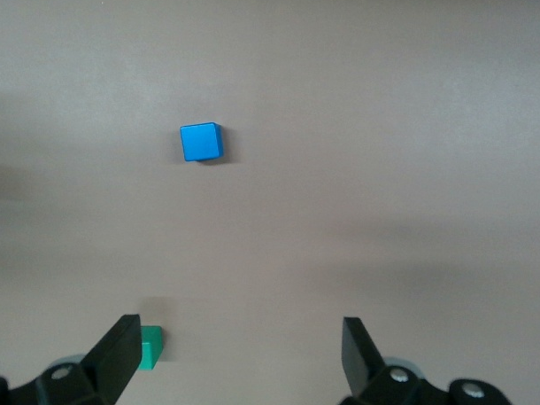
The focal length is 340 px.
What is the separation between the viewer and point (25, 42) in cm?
49.9

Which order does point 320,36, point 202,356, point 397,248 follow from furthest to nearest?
1. point 202,356
2. point 397,248
3. point 320,36

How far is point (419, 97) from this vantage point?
0.510 m

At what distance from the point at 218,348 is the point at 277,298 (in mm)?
139

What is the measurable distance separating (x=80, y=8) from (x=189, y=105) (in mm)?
207

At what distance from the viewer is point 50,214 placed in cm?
54.7

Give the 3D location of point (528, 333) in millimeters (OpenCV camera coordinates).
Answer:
(439, 222, 579)

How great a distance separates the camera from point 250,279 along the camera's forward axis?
56.5cm

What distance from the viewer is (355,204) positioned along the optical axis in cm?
54.0

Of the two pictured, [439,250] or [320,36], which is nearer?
[320,36]

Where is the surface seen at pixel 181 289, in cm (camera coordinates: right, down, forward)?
(-14.8, 14.4, 56.9)

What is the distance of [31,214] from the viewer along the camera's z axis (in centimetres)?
54.7

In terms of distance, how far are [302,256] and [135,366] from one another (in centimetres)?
42.8

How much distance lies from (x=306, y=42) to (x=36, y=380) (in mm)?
504

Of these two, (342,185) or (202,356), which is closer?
(342,185)

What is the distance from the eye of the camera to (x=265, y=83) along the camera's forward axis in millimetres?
508

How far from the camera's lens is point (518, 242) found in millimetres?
550

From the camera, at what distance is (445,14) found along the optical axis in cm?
48.9

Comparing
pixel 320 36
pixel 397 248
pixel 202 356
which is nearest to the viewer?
pixel 320 36

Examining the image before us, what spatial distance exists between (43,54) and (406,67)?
539 mm

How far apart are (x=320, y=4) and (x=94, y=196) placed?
1.473ft

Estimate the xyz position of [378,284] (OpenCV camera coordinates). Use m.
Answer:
(0.179, 0.134, 0.565)

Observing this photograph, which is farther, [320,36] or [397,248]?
[397,248]
